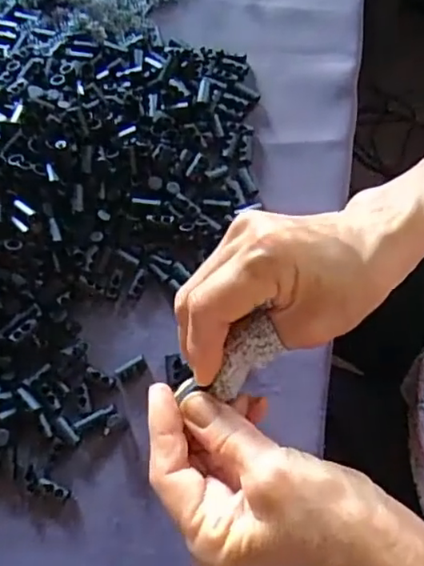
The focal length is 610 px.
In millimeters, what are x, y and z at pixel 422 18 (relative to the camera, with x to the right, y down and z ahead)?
(301, -377, 826)

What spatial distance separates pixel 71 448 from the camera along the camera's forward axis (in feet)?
1.172

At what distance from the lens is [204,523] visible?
25.6 cm

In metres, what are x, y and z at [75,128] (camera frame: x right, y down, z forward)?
(-0.083, -0.097, 0.378)

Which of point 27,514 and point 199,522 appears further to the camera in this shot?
point 27,514

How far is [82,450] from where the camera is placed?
0.357 metres

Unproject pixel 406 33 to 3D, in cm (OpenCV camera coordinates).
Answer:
(28.4, -36.3, 84.3)

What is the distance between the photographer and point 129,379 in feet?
1.207

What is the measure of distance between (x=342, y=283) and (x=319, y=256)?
0.017m

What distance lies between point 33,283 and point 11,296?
14 mm

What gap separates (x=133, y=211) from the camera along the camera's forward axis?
0.382 m

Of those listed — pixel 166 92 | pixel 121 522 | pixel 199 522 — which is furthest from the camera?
pixel 166 92

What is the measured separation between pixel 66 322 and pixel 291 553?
19.3 centimetres

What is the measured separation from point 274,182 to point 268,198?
12mm

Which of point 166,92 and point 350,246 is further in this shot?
point 166,92

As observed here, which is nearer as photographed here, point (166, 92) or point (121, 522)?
point (121, 522)

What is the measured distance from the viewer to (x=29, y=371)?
365 millimetres

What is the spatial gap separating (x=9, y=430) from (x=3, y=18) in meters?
0.290

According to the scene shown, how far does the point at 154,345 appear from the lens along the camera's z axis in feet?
1.214

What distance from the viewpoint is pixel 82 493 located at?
0.352m

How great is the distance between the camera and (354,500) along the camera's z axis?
250 millimetres

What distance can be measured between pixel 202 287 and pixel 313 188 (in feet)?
0.521

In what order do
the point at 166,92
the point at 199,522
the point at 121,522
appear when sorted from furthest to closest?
the point at 166,92 > the point at 121,522 > the point at 199,522
